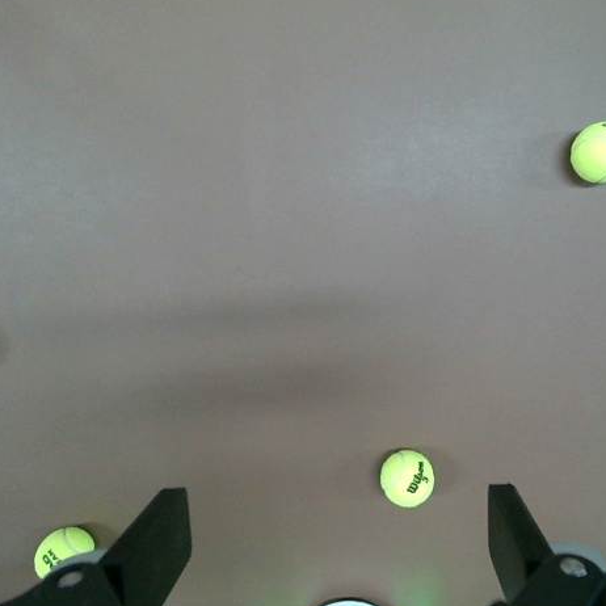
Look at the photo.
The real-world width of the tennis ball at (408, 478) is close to 69 mm.
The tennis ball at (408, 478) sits 618 mm from the camera.
